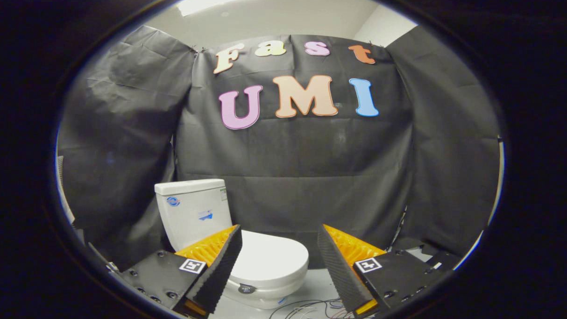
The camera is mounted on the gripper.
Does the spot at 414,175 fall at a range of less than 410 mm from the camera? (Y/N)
N

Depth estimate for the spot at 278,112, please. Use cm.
79.2 cm

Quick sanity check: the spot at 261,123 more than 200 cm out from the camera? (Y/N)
N

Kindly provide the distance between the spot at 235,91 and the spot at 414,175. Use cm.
122.0 cm

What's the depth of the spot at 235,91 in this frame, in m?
0.843 m

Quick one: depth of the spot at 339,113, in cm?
73.8 cm

